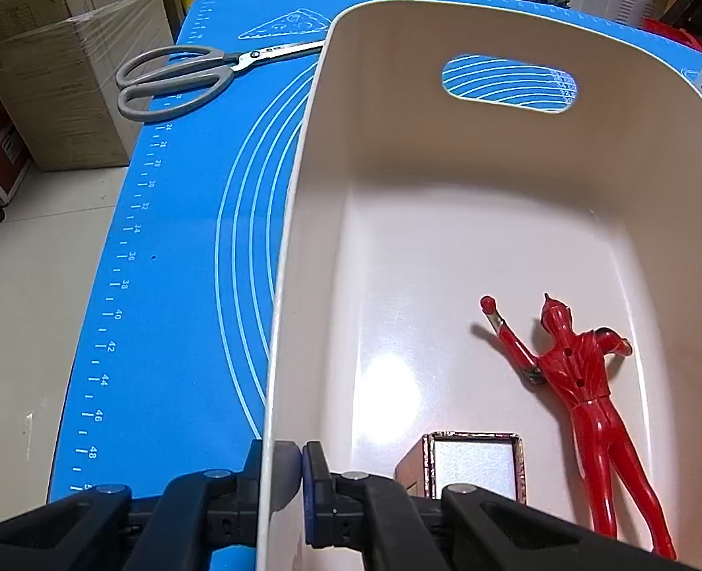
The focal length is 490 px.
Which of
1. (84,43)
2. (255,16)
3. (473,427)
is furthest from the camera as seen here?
(84,43)

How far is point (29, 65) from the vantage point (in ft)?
2.281

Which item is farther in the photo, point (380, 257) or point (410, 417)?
point (380, 257)

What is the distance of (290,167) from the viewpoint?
0.310 m

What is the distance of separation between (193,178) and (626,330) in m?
0.282

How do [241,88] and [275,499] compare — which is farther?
[241,88]

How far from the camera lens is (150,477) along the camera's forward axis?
0.668 ft

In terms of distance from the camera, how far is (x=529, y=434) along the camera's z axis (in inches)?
8.81

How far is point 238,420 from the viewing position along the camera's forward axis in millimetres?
223

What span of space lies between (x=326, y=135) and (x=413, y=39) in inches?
3.25

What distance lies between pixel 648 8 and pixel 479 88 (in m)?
1.299

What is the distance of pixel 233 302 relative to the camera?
0.256 m

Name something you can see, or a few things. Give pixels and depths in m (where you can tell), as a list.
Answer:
- beige bin (287, 272)
- blue mat (169, 272): 0.264 m
- small box (475, 465): 0.160 m

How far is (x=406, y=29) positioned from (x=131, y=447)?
250 mm

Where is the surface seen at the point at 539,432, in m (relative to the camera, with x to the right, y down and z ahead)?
(0.095, 0.070, 0.224)

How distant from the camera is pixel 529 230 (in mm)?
288

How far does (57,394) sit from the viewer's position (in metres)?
0.665

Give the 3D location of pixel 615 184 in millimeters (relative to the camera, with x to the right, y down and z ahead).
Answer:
(170, -67, 278)
